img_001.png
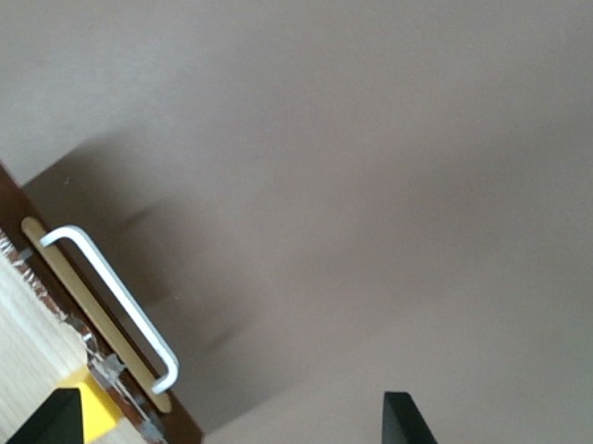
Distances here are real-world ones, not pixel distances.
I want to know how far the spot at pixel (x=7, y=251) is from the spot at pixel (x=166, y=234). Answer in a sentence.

The estimated distance from the spot at pixel (x=166, y=234) to the spot at pixel (x=7, y=251) is 19.7 centimetres.

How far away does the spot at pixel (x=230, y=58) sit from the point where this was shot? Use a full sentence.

The camera's distance to the spot at pixel (x=230, y=58) comes out to 50.9 centimetres.

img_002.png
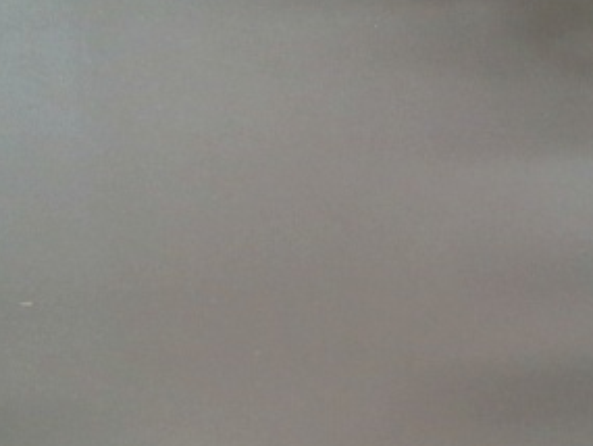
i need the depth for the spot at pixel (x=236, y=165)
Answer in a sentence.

The distance between the lens and the spot at pixel (x=236, y=165) is 52.3 centimetres.

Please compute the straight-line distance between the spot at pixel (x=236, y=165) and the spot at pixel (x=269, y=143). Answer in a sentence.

The actual distance between the spot at pixel (x=236, y=165) and the spot at pixel (x=269, y=143) is close to 2.6 centimetres.

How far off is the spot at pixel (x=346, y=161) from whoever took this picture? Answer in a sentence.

The distance from the camera to the spot at pixel (x=346, y=161) is 52.0 centimetres.

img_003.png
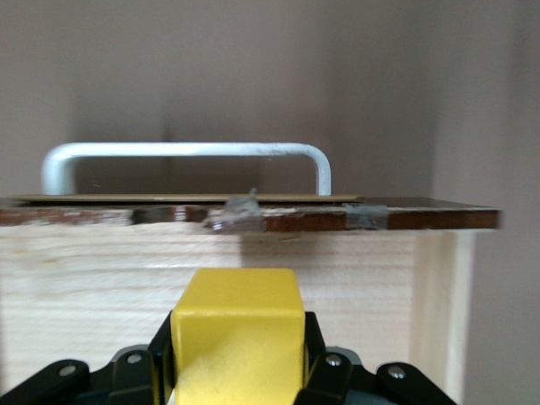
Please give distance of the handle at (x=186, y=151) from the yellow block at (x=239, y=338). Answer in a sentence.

As the crow flies, the handle at (x=186, y=151) to the yellow block at (x=239, y=338) is 11.3 centimetres.

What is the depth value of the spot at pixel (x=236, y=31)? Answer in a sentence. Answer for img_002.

The range from the camera to the spot at pixel (x=236, y=31) is 51.2 centimetres.

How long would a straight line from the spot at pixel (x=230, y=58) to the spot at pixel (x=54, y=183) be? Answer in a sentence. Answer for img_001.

distance from the spot at pixel (x=230, y=58) to the spot at pixel (x=54, y=183) is roughly 22.8 centimetres

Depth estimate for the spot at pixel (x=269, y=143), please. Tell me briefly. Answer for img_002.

The spot at pixel (x=269, y=143) sits 52.0 centimetres from the camera.

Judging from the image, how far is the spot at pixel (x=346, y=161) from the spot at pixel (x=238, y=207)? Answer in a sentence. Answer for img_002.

The distance separating the spot at pixel (x=346, y=161) and the spot at pixel (x=238, y=207) is roughly 7.6 centimetres.

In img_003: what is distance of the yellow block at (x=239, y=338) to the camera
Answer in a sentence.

As far as I can tell, the yellow block at (x=239, y=338) is 12.5 centimetres from the camera.

